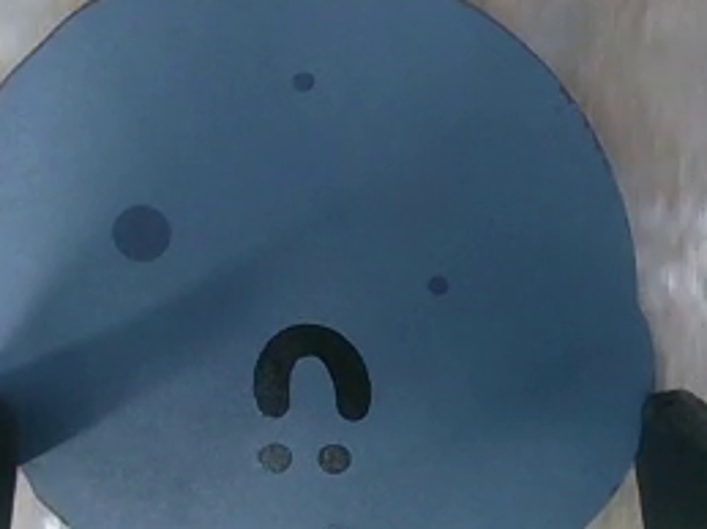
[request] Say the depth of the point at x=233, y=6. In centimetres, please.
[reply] about 13 cm
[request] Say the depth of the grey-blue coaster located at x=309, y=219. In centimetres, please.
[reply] about 14 cm
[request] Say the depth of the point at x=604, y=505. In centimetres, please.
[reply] about 16 cm
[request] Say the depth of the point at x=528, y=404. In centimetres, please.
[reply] about 15 cm
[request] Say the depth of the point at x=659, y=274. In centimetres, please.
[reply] about 15 cm
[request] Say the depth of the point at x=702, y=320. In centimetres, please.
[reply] about 15 cm
